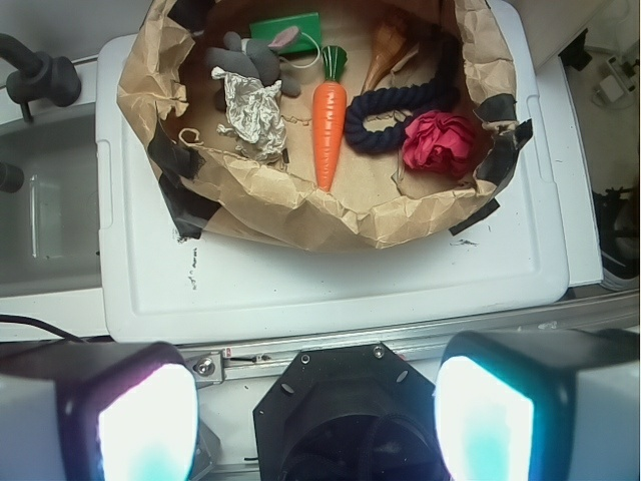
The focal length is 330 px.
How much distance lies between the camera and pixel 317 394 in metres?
0.251

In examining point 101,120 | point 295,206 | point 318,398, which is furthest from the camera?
point 101,120

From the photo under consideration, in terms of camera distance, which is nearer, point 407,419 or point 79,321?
point 407,419

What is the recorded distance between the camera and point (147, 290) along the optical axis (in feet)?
0.976

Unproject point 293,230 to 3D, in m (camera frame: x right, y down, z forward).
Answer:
(-0.006, -0.008, 0.193)

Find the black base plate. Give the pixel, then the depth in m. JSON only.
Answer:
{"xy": [352, 411], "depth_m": 0.207}

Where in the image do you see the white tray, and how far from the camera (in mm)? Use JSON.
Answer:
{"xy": [331, 281], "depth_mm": 294}

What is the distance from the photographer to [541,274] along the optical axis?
291mm

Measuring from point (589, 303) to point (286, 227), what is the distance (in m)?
0.305

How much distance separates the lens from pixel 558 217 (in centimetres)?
29.3

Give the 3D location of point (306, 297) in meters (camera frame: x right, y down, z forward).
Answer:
(0.002, 0.046, 0.293)

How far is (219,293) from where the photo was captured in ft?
0.970

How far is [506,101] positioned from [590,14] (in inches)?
4.76

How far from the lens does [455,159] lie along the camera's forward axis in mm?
242

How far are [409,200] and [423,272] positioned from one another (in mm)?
133

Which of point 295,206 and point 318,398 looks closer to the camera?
point 295,206

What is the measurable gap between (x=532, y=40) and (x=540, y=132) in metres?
0.087

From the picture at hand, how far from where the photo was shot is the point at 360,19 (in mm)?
290

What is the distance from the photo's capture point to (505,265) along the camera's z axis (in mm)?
293
